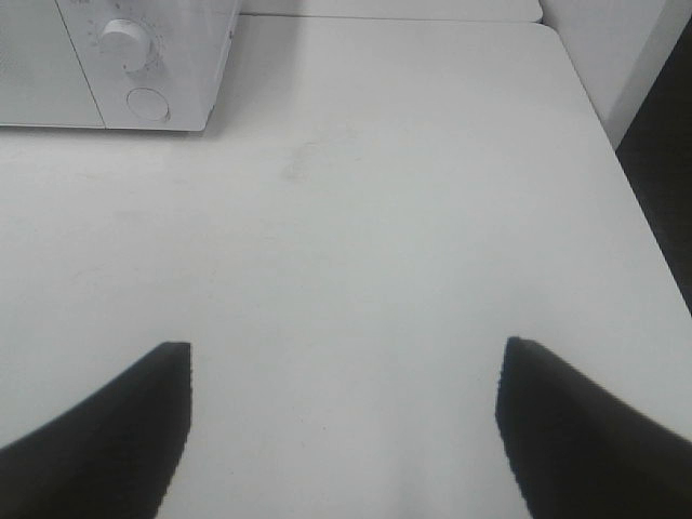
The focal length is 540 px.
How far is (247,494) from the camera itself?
1.071 ft

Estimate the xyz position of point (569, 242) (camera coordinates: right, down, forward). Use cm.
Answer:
(18.9, 0.4, 45.9)

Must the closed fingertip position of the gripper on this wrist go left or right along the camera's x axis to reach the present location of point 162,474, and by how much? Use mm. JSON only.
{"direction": "left", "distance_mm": 34}

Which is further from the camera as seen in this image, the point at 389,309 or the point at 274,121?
the point at 274,121

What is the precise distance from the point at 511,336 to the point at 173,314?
0.825 ft

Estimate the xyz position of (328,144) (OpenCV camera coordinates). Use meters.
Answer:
(-0.017, -0.093, 0.531)

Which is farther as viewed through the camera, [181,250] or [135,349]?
[181,250]

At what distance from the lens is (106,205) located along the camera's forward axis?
0.471 metres

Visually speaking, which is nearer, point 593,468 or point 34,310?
point 593,468

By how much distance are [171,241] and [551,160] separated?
1.185ft

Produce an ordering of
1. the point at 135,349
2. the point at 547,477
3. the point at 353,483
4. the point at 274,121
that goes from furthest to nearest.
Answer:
the point at 274,121, the point at 135,349, the point at 353,483, the point at 547,477

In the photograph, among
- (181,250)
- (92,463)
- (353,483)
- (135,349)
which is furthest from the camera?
(181,250)

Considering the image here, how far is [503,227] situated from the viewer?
1.533 ft

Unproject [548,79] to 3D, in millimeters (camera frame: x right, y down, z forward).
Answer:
(228, -179, 612)

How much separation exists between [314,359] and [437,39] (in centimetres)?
44.7

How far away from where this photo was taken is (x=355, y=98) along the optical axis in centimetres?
57.8

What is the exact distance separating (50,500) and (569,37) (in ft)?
2.349

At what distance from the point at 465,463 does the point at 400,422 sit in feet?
0.152

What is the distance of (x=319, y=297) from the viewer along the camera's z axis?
416mm

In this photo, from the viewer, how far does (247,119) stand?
0.551m

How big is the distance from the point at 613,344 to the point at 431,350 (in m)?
0.134

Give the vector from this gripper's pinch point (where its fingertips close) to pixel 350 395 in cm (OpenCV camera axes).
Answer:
(0.3, 7.5, 24.6)

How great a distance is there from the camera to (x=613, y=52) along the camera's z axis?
55.8 centimetres

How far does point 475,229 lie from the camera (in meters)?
0.465

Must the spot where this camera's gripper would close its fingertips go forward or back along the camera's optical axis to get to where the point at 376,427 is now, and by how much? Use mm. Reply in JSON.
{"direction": "forward", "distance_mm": 233}

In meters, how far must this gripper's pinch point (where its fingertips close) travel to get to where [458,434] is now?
0.261

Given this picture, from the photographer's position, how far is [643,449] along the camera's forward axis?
0.247ft
